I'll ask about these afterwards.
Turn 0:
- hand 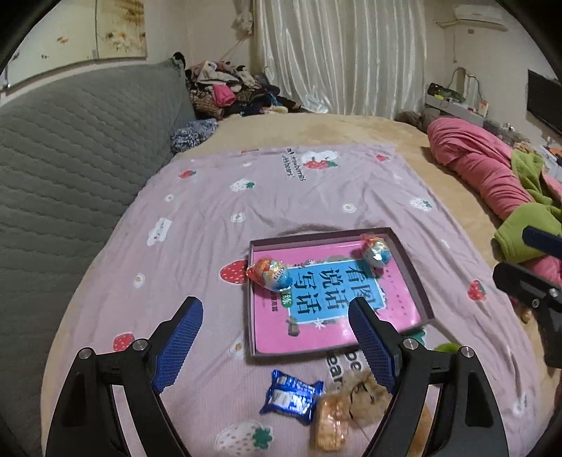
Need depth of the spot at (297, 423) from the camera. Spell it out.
twenty-one centimetres
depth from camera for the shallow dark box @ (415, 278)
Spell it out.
thirty-four centimetres
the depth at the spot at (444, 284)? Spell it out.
thirty-four centimetres
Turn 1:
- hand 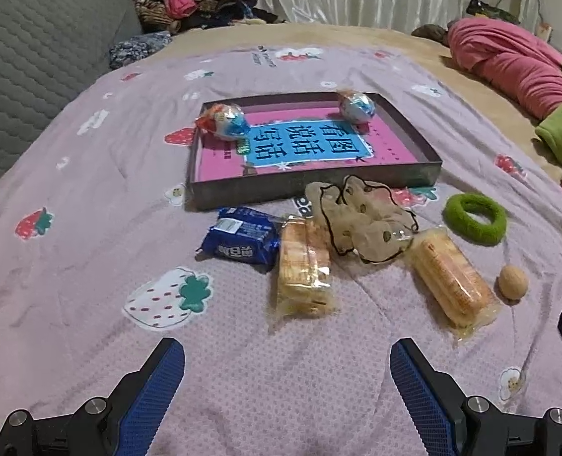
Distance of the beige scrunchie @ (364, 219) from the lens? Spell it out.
twenty-four centimetres
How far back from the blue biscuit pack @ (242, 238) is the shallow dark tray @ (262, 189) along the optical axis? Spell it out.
seven centimetres
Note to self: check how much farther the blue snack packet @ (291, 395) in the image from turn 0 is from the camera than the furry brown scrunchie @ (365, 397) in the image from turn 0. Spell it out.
three centimetres
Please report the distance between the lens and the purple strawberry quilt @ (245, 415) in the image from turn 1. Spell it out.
seventeen centimetres
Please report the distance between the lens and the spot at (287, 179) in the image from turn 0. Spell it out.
sixty-two centimetres
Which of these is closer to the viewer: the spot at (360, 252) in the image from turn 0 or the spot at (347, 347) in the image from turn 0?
the spot at (347, 347) in the image from turn 0
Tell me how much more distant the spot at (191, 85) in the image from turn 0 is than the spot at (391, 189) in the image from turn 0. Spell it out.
seventy-four centimetres
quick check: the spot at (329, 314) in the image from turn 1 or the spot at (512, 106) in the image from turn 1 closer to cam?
the spot at (329, 314) in the image from turn 1
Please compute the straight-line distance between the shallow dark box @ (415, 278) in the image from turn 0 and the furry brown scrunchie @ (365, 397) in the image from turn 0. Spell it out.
twenty-four centimetres
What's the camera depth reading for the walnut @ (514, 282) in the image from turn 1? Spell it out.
twenty-two centimetres
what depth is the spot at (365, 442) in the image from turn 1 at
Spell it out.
fifteen centimetres
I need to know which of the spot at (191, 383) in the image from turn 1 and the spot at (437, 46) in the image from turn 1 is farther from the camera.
the spot at (437, 46) in the image from turn 1
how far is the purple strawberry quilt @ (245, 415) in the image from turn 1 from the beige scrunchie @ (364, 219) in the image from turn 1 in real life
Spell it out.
seventeen centimetres
